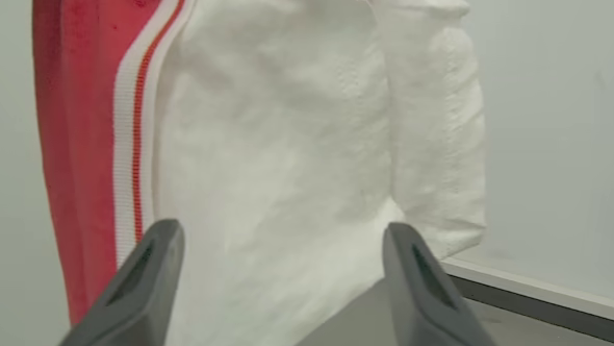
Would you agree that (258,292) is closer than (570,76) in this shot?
Yes

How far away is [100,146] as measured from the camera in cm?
15.0

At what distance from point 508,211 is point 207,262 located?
0.672 meters

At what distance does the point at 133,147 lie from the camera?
0.147m

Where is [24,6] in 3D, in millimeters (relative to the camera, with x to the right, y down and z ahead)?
(-366, -215, 656)

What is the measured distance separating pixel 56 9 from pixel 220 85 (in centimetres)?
5.6

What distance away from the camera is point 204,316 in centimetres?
15.1

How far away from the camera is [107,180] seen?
0.491ft

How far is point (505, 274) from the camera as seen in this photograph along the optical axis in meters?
0.785

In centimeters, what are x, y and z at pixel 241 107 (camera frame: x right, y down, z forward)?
(-2.1, -2.1, 16.6)

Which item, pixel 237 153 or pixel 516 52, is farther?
pixel 516 52

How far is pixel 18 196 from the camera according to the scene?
66.7cm

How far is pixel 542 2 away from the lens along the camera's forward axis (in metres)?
0.601

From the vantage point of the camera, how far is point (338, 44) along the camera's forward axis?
0.574 feet

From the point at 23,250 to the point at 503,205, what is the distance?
67.8 centimetres

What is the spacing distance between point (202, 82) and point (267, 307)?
0.073 m

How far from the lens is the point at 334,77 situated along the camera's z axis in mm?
176

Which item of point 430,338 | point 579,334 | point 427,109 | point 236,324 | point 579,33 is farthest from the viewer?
point 579,334

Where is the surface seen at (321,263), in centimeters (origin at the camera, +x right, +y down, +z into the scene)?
(0.5, 3.1, 17.3)

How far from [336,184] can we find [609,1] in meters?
0.524

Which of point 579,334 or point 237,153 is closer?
point 237,153

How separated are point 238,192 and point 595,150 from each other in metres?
0.600

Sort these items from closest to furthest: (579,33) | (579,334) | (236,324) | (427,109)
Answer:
(236,324) < (427,109) < (579,33) < (579,334)
